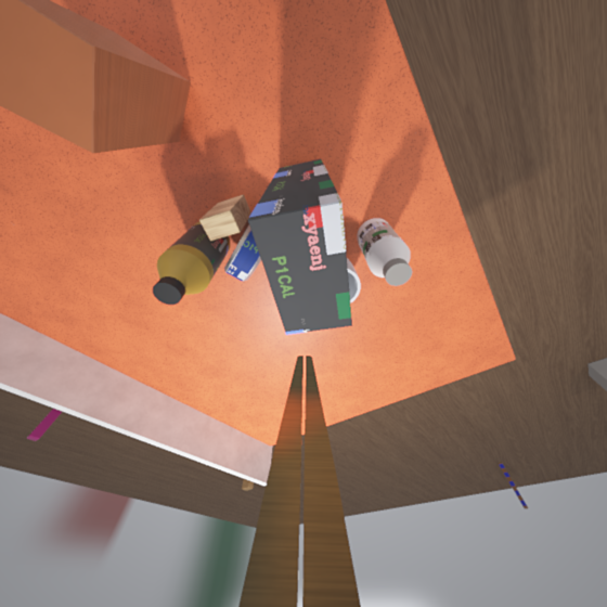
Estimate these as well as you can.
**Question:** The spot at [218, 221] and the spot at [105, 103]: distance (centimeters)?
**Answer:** 13

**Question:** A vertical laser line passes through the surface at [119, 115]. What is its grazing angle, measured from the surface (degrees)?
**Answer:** 0

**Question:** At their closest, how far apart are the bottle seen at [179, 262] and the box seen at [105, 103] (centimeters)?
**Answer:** 10

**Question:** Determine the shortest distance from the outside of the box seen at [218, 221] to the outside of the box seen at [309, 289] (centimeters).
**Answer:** 5

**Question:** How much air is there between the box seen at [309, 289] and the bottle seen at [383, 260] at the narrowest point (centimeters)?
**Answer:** 4

